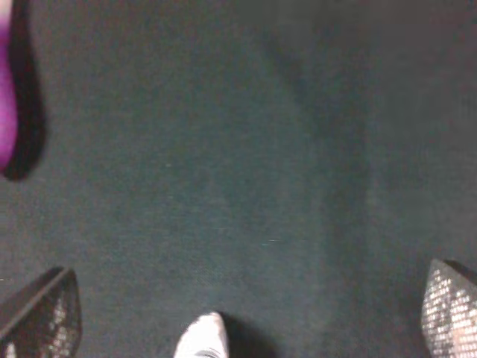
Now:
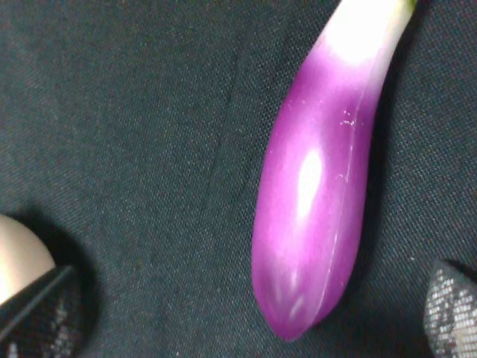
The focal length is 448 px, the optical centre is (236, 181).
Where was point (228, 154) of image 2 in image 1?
out of view
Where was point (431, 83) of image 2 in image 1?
[49, 22]
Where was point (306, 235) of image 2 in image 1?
out of view
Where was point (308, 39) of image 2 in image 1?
out of view
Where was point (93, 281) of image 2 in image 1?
out of view
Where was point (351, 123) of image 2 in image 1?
out of view
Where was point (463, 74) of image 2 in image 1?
[65, 13]
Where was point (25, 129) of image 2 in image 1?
out of view
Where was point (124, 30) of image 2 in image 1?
out of view
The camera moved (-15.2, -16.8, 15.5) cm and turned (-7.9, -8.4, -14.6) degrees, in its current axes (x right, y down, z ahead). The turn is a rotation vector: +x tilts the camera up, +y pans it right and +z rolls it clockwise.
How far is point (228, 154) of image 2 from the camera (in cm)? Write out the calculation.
Same point in image 1: out of view, so can't triangulate
Depth ≈ 23.6 cm
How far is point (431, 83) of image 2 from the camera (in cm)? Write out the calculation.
Same point in image 1: (49, 22)
Lens distortion: small
Without the rotation = (49, 22) rotated by (7.9, 8.4, 14.6) degrees = (166, -78)
Disparity in x = 166 - 431 = -265 px
Pixels from centre = 166 - 236 = -70 px
Depth = (focal length · move right - pixels from centre · move ahead) / disparity = (448 · (-15.2) - (-70) · 15.5) / (-265) = (-6809.6 - (-1085)) / (-265) = -5724.6 / (-265) = 21.6 cm
